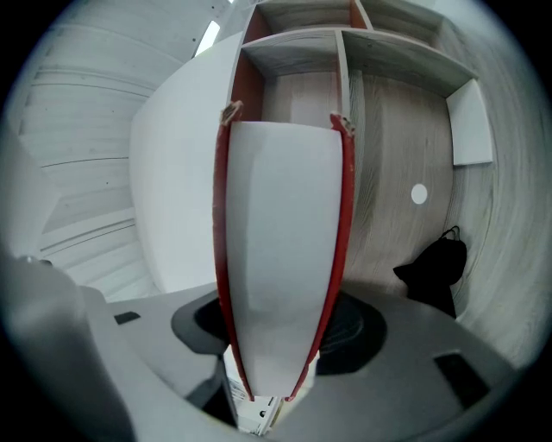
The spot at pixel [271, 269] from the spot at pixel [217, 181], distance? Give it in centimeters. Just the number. 4.3
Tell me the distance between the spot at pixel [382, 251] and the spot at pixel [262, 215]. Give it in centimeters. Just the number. 37.4
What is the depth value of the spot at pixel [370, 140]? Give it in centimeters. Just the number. 23.3
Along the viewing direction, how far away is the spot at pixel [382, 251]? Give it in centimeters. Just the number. 28.2
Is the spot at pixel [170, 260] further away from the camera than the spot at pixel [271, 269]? yes
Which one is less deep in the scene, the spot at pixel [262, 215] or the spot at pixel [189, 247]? spot at pixel [262, 215]
